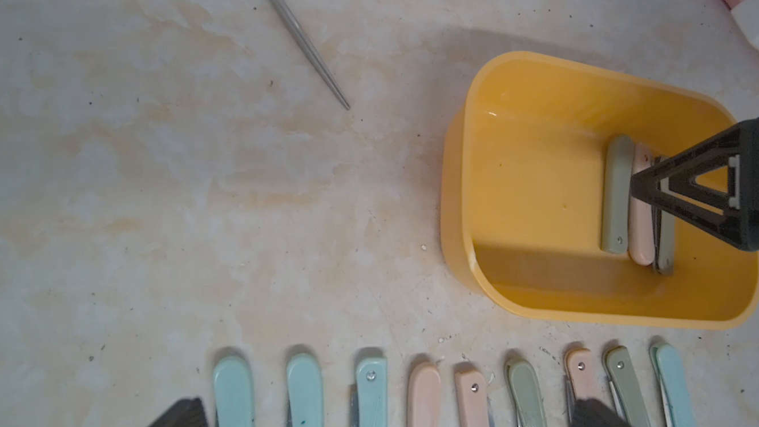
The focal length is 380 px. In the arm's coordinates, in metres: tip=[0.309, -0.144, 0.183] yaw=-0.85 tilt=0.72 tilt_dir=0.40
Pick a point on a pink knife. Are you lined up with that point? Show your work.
Pink knife: pixel (641, 240)
Spot straight below the gripper: (301, 319)
Gap right in the picture ≈ 0.273 m
Gap up in the picture ≈ 0.053 m
Picture right, in the arm's axes = (cos(yaw), sin(yaw)) = (cos(-0.85), sin(-0.85)) = (0.660, -0.751)
Picture up, in the arm's axes = (-sin(yaw), cos(yaw)) = (0.751, 0.660)
Move = gap right · picture right + gap up · picture up = 0.273 · (0.660, -0.751) + 0.053 · (0.751, 0.660) = (0.220, -0.170) m
Target = tip + move = (0.309, -0.144) + (0.220, -0.170) = (0.529, -0.314) m
Distance to move = √(0.220² + (-0.170)²) = 0.278 m
Lined up (within 0.02 m)? 0.278 ≥ 0.02, so no
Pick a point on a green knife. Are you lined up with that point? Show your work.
Green knife: pixel (616, 192)
Spot straight below the gripper: (301, 319)
Gap right in the picture ≈ 0.254 m
Gap up in the picture ≈ 0.089 m
Picture right, in the arm's axes = (cos(yaw), sin(yaw)) = (cos(-0.85), sin(-0.85)) = (0.660, -0.751)
Picture up, in the arm's axes = (-sin(yaw), cos(yaw)) = (0.751, 0.660)
Move = gap right · picture right + gap up · picture up = 0.254 · (0.660, -0.751) + 0.089 · (0.751, 0.660) = (0.234, -0.132) m
Target = tip + move = (0.309, -0.144) + (0.234, -0.132) = (0.543, -0.276) m
Distance to move = √(0.234² + (-0.132)²) = 0.269 m
Lined up (within 0.02 m)? 0.269 ≥ 0.02, so no
